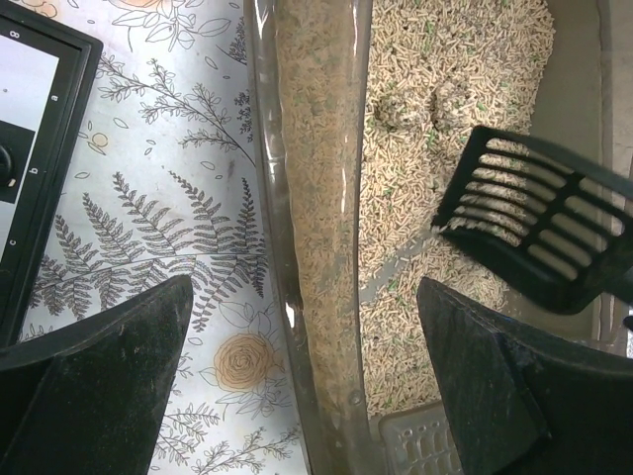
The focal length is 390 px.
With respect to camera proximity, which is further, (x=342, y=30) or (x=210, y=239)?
(x=210, y=239)

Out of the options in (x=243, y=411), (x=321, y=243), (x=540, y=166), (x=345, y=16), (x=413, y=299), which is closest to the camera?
(x=345, y=16)

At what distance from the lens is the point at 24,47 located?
174mm

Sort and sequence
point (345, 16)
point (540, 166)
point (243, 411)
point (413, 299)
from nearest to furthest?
point (345, 16), point (540, 166), point (243, 411), point (413, 299)

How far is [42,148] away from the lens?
181 millimetres

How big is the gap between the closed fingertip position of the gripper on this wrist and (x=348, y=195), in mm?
46

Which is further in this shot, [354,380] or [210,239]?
[210,239]

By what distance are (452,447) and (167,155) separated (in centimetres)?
24.6

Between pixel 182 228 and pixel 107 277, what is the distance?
0.050 meters

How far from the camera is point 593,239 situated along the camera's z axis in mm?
234

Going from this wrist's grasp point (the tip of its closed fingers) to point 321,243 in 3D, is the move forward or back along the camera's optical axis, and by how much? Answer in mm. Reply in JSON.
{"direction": "forward", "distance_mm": 25}

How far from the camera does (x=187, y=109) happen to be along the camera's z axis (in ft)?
0.732

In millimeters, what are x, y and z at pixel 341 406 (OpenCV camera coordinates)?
(17, 85, 200)

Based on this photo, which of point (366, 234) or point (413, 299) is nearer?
point (366, 234)

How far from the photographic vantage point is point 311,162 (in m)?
0.163

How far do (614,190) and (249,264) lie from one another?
0.686ft

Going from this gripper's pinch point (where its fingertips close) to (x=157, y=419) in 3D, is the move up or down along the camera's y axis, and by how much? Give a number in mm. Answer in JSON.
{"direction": "down", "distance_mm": 37}

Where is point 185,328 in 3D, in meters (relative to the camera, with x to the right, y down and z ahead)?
(-0.046, 0.033, 0.145)

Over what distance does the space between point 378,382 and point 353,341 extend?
0.126 meters

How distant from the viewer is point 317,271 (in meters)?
0.180

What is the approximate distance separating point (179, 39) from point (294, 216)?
0.424 ft

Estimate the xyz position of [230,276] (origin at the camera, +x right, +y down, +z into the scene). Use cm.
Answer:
(-4.9, 2.2, 24.6)

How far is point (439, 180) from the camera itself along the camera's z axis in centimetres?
28.6

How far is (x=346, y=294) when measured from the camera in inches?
7.18

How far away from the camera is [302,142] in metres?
0.162

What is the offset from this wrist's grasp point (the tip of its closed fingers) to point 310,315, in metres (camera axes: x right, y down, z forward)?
(0.002, 0.018, 0.040)

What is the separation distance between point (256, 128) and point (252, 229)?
8.8 cm
